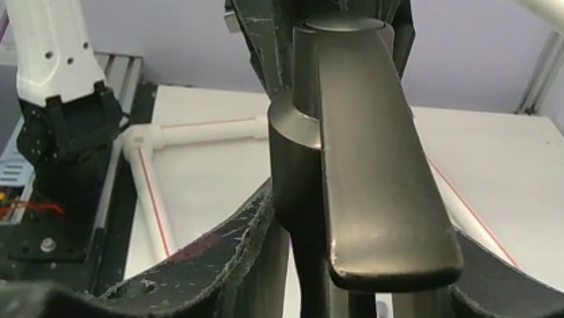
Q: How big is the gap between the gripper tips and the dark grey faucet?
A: 3.4 inches
